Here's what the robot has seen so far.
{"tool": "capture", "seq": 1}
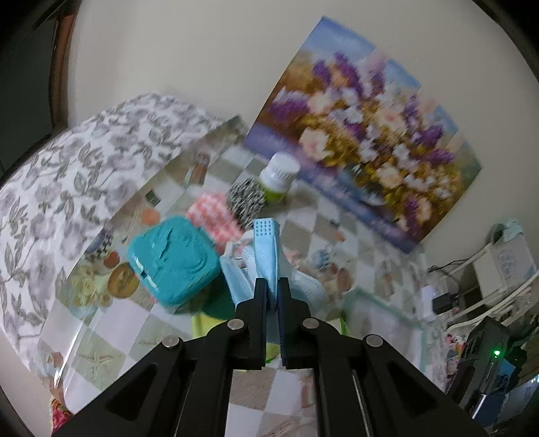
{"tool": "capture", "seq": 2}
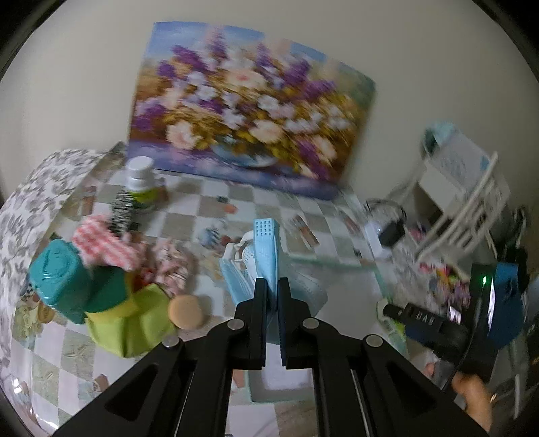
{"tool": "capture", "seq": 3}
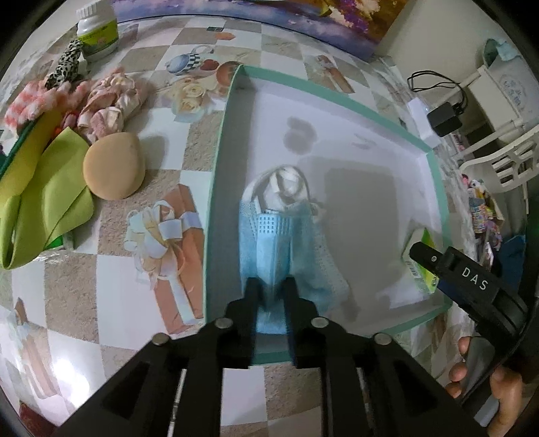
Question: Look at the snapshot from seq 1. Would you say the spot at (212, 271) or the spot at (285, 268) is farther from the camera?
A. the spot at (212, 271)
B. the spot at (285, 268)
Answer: A

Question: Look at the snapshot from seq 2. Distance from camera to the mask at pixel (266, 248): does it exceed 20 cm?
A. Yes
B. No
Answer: B

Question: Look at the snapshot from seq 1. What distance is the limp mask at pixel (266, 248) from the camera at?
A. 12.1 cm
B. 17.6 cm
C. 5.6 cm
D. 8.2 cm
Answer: A

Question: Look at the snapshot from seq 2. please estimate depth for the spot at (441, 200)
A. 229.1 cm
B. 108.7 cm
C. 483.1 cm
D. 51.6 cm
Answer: D

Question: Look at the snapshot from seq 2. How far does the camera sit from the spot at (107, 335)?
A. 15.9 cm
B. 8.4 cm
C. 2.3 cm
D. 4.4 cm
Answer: A

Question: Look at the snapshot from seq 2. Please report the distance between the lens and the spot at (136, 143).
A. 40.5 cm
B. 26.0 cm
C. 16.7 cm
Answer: A

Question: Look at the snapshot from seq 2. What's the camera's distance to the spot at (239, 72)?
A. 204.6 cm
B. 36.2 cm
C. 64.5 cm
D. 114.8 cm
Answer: B

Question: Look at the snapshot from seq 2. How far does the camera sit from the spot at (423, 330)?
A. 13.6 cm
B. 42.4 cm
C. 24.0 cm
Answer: A

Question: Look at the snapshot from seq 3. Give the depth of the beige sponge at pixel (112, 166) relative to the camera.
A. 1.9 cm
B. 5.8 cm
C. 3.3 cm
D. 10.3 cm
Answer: D

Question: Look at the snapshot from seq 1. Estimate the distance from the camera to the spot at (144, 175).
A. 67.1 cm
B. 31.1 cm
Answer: B

